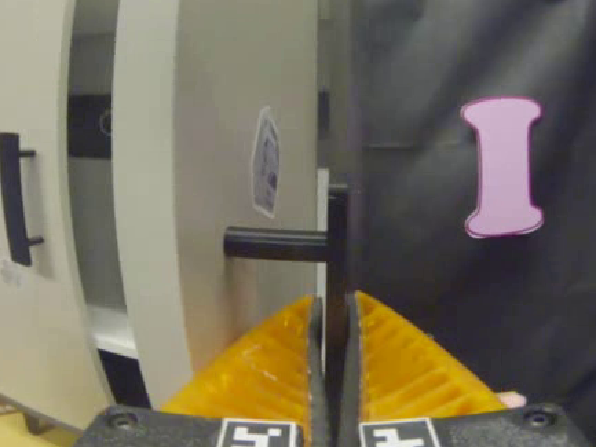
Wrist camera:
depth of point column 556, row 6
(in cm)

68.6cm

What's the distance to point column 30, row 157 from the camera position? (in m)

0.373m

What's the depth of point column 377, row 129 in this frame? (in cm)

81.7cm

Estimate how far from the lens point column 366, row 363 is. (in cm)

10.4cm

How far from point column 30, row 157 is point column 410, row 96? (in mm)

671mm

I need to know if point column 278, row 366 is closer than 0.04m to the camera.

no

